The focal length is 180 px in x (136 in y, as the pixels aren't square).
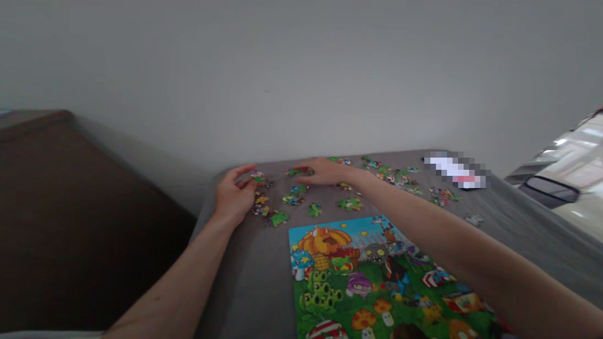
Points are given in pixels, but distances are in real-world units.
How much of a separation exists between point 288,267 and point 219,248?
0.346 feet

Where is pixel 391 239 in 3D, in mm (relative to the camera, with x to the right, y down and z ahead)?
(152, 159, 282)

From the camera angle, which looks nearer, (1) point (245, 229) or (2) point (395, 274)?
(2) point (395, 274)

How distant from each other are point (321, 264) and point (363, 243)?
0.261 feet

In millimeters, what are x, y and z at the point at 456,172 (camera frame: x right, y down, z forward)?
(395, 11, 409)

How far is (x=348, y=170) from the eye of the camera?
0.295 metres

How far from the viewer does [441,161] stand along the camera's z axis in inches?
17.31

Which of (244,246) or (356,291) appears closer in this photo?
(356,291)

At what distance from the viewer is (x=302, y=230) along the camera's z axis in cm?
31.3

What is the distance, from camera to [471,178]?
1.280 ft

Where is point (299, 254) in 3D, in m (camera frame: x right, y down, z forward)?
(-0.003, 0.176, 0.275)

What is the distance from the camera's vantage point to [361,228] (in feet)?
1.008

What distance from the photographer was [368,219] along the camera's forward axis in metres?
0.321

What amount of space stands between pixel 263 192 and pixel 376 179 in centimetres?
23.9

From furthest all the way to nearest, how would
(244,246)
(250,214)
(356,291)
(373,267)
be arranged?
(250,214), (244,246), (373,267), (356,291)

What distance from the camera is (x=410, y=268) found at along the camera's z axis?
242mm

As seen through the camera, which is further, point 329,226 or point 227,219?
point 329,226

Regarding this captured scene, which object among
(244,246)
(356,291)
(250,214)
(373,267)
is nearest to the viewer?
(356,291)

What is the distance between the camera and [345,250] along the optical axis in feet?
0.898

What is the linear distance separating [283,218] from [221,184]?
135 mm

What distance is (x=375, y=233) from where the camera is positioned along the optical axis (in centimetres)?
29.5

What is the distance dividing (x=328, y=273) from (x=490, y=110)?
3.305 ft

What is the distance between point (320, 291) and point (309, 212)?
0.503ft
